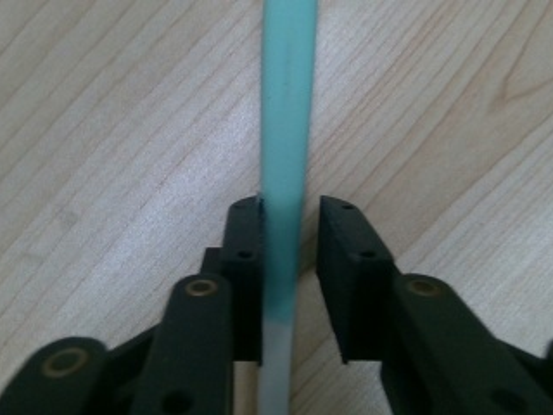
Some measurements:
Please report the distance between the lens and the teal utensil handle at 286,147. No need to be exact. Answer in a sentence.
I'd estimate 11 cm.

Estimate the distance between the camera and the surface at 211,90. No need to be exact. Answer in a sentence.
The depth is 11 cm.

Quick check: how far is the surface at 261,142 from the surface at 329,168? No need to be exact. Tell me briefly.
2 cm or so.

How far into the scene is the surface at 406,140, counting from the camera? No need to be exact. Tell me briefly.
Approximately 11 cm.

